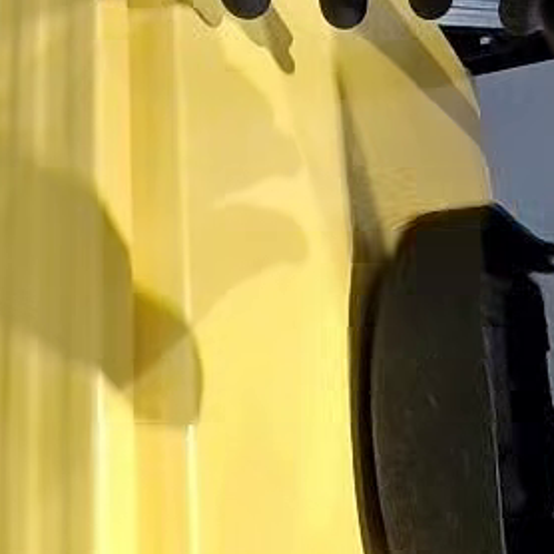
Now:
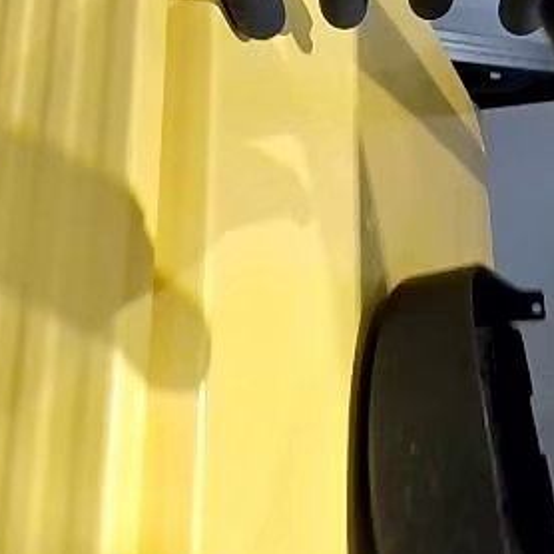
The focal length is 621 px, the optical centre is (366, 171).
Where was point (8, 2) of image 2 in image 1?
out of view
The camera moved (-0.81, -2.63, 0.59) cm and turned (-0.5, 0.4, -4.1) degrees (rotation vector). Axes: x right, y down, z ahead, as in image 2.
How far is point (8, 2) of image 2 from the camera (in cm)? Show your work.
Same point in image 1: out of view, so can't triangulate
Depth by eye ≈ 13.5 cm
